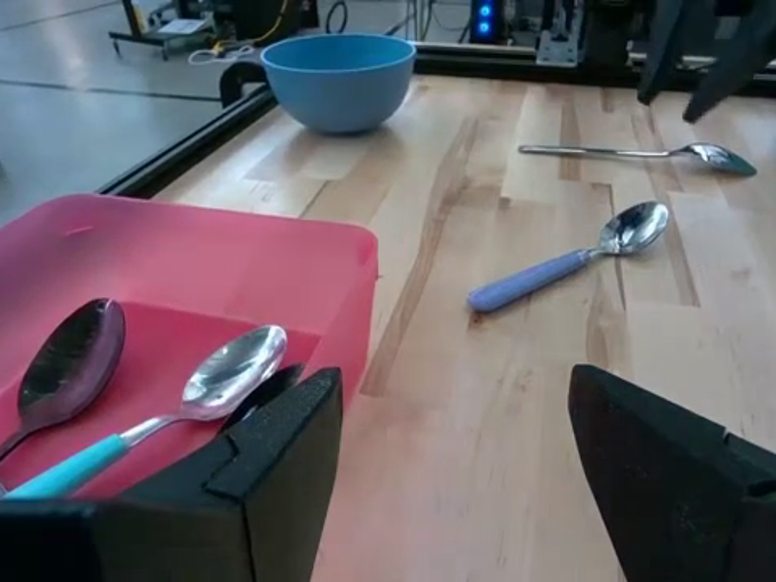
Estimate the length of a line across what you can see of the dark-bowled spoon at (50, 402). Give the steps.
Real size ≈ 2.9 cm
Opposite edges: (21, 383), (72, 417)
Size in the image = √((72 - 21)² + (417 - 383)²) = 61 px
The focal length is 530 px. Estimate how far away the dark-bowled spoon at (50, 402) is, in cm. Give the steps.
Distance = focal length · real size / size in the image = 530 · 2.9 / 61 = 25.2 cm
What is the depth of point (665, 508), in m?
0.073
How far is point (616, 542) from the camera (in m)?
0.088
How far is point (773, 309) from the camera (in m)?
0.304
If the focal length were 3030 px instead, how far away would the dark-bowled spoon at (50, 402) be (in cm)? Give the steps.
Distance = focal length · real size / size in the image = 3030 · 2.9 / 61 = 144.0 cm
